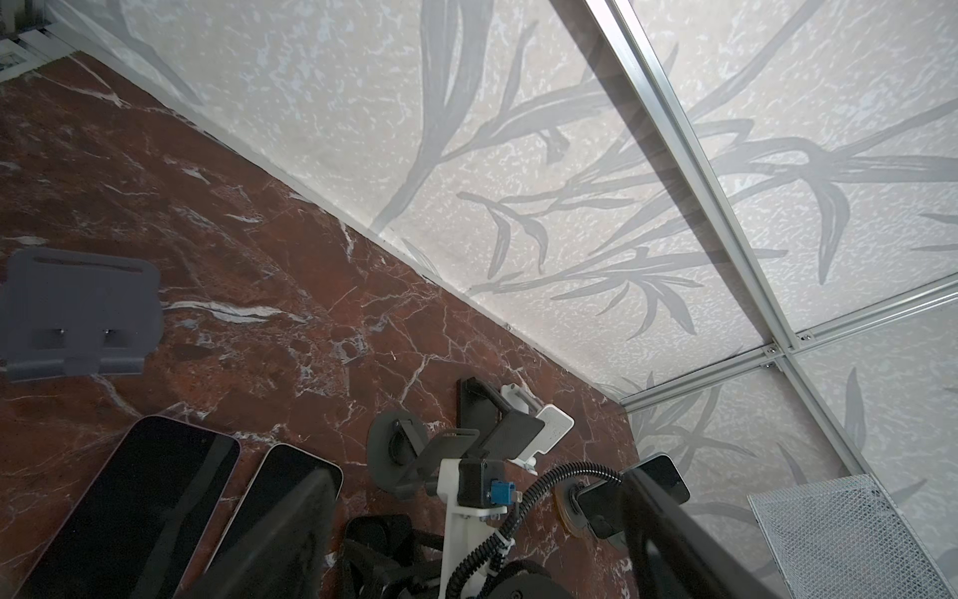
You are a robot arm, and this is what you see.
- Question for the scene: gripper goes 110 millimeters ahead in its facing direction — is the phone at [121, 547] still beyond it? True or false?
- false
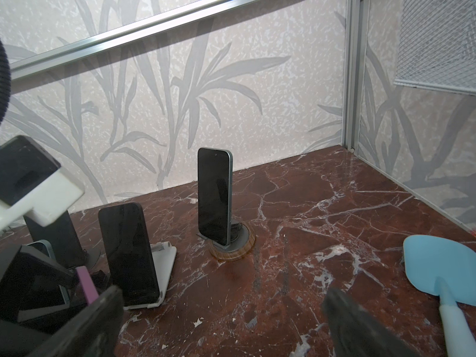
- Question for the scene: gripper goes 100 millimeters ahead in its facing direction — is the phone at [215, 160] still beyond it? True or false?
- true
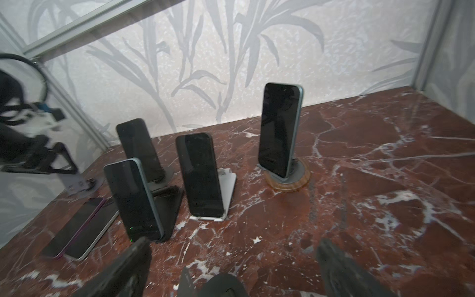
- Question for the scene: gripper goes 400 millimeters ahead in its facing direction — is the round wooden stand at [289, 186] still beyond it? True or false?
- false
